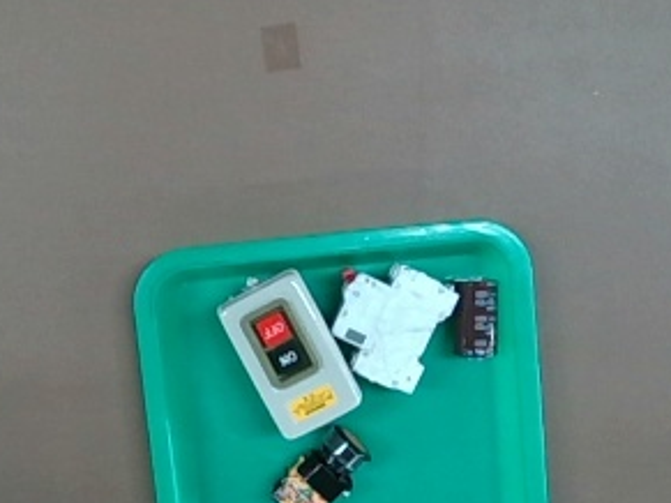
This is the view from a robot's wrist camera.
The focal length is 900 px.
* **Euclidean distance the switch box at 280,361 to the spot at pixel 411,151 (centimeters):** 16.8
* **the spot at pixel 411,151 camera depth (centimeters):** 61.2
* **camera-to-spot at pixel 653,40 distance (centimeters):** 62.1
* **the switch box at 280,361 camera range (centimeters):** 56.3
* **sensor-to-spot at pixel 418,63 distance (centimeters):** 61.0
